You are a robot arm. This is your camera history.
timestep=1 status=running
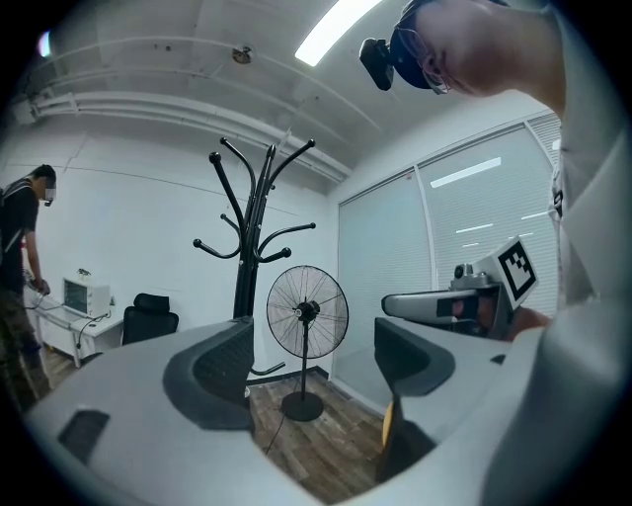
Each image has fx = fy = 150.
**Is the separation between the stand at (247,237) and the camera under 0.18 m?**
no

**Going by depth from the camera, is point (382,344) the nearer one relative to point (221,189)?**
yes

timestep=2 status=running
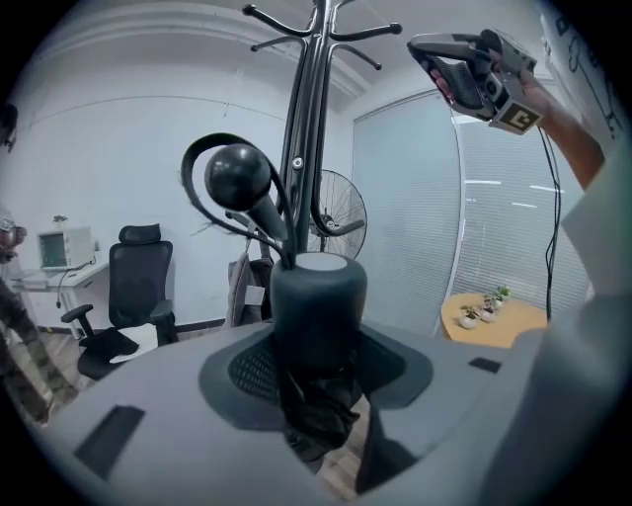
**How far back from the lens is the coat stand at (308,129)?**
0.14 m

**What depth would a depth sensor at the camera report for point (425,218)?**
1.00 m

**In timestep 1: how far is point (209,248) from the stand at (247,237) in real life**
0.10 m

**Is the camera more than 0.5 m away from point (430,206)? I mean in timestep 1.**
yes

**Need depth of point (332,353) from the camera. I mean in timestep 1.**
1.61 m

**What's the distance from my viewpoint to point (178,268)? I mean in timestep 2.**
0.95 m

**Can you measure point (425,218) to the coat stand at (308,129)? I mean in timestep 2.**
1.22 m

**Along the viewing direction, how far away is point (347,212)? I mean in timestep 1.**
1.82 m

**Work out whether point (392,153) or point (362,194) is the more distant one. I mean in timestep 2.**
point (362,194)

